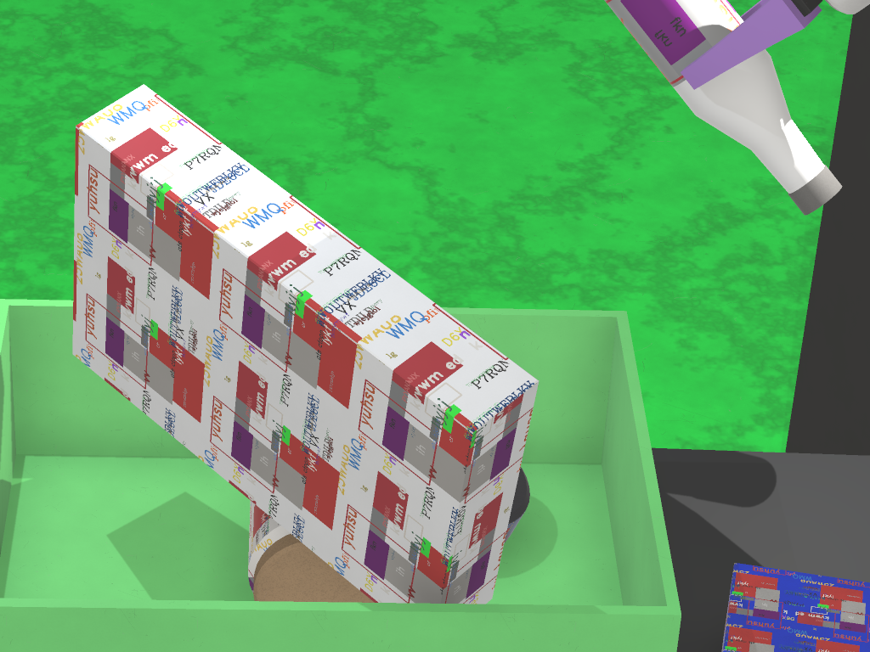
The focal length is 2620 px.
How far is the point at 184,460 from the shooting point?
67.62 inches

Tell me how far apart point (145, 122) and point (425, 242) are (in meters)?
1.911

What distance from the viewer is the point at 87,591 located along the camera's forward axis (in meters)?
1.603

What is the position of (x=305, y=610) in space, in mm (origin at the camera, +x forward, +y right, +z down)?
(1418, -70, 155)

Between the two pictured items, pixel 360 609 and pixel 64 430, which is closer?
pixel 360 609

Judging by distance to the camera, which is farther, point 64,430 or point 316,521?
point 64,430

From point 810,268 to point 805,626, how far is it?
1.872 metres

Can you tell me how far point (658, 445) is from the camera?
3023mm

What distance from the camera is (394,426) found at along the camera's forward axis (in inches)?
54.50

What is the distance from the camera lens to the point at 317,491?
4.840ft

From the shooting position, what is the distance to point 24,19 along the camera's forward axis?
12.523 ft

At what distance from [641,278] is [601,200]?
0.191 meters

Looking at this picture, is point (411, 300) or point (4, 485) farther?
point (4, 485)

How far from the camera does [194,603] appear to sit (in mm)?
1418

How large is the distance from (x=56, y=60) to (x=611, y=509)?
7.205 feet

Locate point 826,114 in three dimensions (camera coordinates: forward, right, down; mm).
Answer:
(3700, 553, -300)

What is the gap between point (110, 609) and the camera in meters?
1.412
